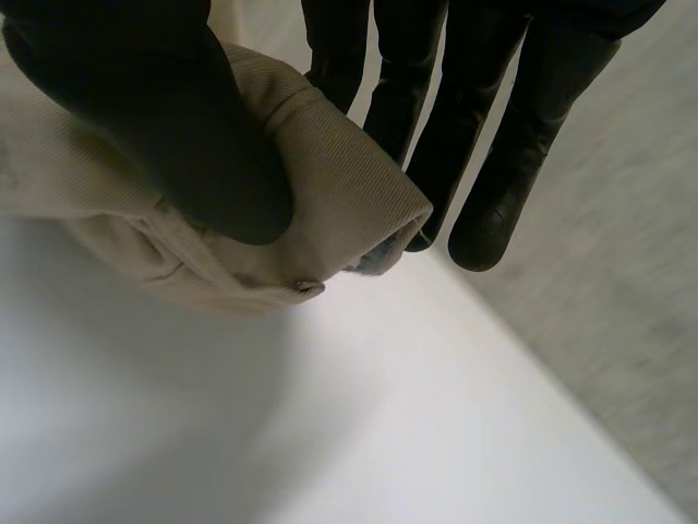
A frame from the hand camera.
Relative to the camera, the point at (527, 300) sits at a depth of 64.8 centimeters.
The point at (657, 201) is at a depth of 55.3 centimeters.
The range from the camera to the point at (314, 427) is 24.8 centimeters.
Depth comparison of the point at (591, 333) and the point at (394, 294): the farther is the point at (591, 333).
